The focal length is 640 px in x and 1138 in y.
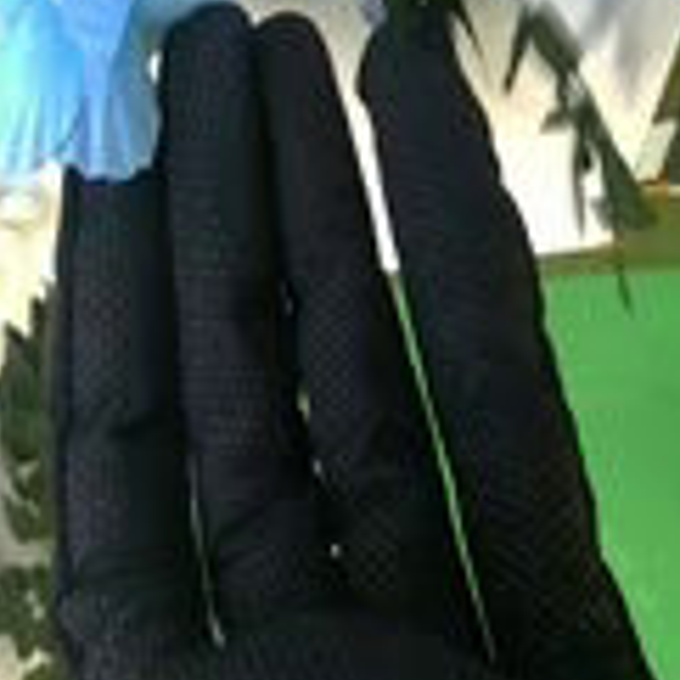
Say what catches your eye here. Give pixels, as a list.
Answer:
- blue flower (92,42)

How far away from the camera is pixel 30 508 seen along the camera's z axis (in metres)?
2.812

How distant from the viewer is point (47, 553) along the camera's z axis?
2827 mm

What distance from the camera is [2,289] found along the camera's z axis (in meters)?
0.236

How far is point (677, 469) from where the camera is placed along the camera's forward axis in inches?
43.95

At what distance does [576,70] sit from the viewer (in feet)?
0.496

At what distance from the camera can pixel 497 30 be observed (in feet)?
0.454

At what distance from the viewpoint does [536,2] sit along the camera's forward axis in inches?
5.07

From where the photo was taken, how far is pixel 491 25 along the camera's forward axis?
13.7 centimetres

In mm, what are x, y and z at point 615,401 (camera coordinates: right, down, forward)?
(516, 65, 1145)
